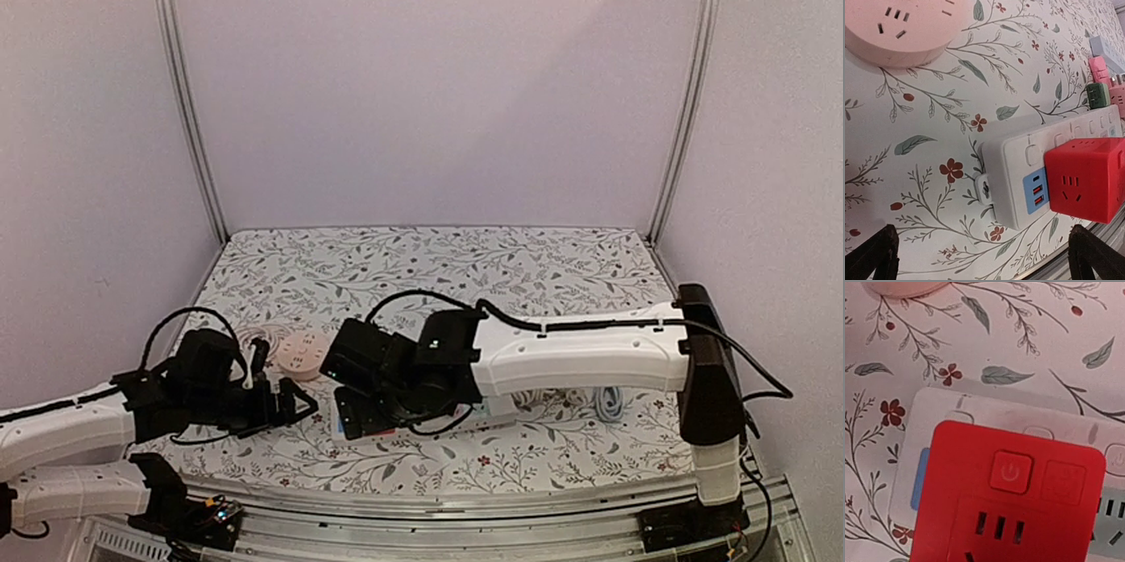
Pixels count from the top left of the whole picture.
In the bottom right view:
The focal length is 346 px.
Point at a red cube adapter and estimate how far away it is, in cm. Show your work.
Location: (1007, 515)
Endpoints: (919, 502), (1091, 537)
Span in pixels = sqrt((1091 - 919)^2 + (537 - 502)^2) = 176 px
True span: about 5.9 cm
Depth = focal length * true span / span in pixels = 346 * 5.9 / 176 = 11.6 cm
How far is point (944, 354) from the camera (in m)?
0.216
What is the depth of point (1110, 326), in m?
0.202
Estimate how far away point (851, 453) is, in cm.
22.0
